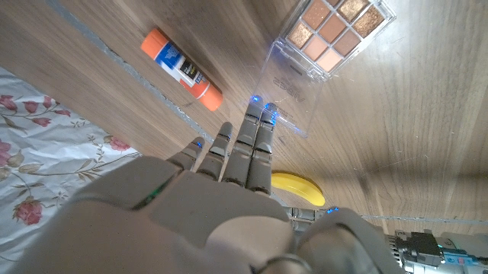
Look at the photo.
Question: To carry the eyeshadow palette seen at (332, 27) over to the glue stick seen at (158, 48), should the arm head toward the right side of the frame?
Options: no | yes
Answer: no

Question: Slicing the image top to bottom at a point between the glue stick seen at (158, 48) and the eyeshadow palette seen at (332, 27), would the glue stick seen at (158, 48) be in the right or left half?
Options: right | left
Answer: left

